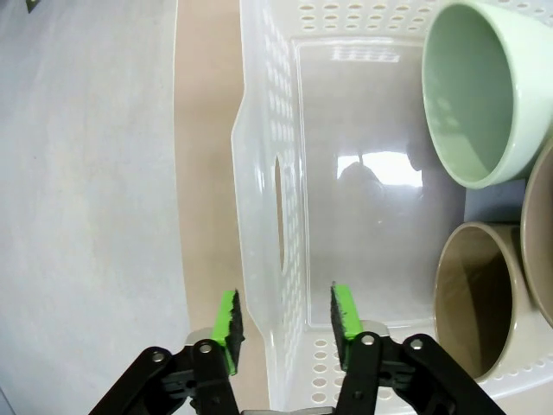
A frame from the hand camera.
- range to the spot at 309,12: 0.143 m
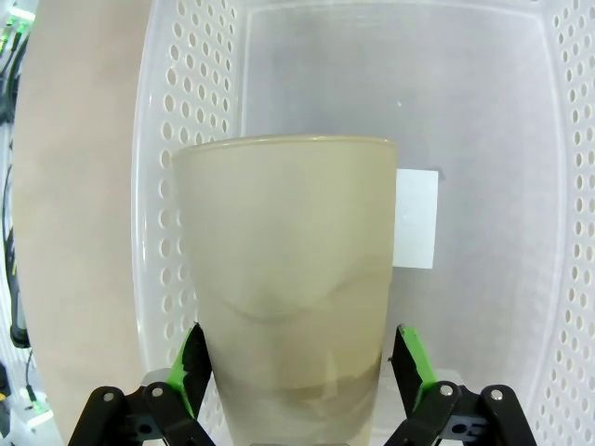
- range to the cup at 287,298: 0.091 m
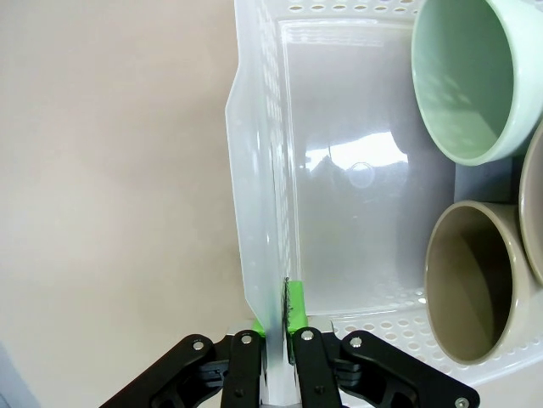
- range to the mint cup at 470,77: 0.129 m
